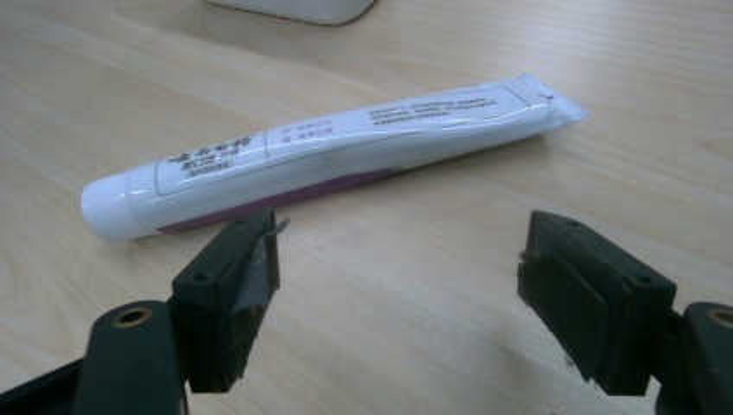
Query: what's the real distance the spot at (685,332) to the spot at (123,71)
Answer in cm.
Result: Approximately 30.2 cm.
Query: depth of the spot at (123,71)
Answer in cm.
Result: Approximately 24.6 cm.
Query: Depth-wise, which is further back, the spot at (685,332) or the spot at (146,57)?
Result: The spot at (146,57).
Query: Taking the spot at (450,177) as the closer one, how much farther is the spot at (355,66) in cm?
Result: Approximately 5.0 cm.
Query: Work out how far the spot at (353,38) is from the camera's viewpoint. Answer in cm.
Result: Approximately 22.7 cm.
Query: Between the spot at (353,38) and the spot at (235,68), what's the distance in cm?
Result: Approximately 7.4 cm.
